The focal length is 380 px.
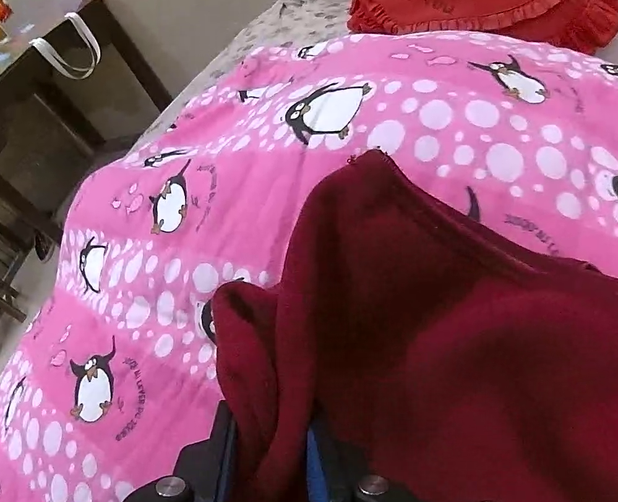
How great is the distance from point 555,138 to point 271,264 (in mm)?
164

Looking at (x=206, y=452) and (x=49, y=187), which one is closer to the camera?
(x=206, y=452)

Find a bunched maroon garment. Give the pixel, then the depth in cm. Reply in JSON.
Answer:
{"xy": [506, 372], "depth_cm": 11.1}

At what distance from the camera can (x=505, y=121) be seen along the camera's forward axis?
175 mm

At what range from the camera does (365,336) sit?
12.4 cm

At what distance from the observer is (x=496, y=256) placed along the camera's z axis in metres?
0.12

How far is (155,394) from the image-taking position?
0.19 metres

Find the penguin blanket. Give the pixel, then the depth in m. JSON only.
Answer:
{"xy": [383, 124], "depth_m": 0.194}

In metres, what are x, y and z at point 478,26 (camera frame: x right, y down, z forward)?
(0.210, -0.280, 0.374)

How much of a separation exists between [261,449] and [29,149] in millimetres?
2280

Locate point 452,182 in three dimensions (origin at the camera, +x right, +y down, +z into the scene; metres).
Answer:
(0.066, -0.034, 0.167)

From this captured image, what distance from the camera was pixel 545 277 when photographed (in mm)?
115

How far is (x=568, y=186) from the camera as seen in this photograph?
0.486 feet

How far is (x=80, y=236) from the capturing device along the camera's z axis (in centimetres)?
31.0

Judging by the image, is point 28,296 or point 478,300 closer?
point 478,300

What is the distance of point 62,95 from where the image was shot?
1.72m

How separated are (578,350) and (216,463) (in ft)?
0.38

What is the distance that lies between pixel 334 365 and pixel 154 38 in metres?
1.61

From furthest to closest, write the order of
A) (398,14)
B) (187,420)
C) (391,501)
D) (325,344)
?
(398,14) → (187,420) → (325,344) → (391,501)
